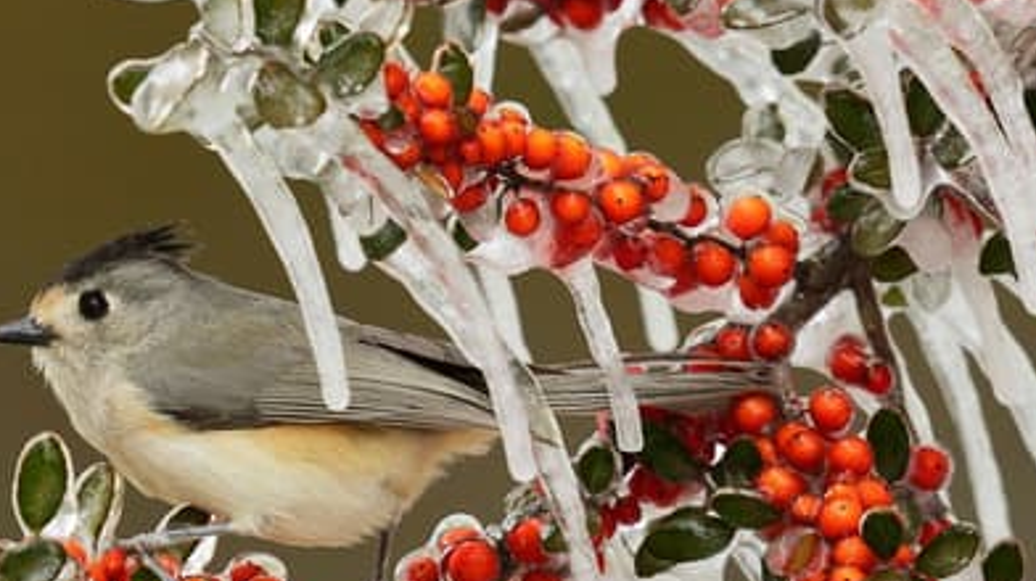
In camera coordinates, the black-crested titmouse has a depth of 86.1 cm.
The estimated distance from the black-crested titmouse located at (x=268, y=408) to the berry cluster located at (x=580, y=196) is 21.6 cm.
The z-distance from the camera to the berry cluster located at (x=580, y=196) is 65.4 cm.
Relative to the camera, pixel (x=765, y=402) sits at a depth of 68.1 cm.
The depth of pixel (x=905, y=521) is 66.5 cm.
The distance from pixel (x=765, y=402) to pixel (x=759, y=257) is 2.5 cm.
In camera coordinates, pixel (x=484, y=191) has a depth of 65.3 cm.
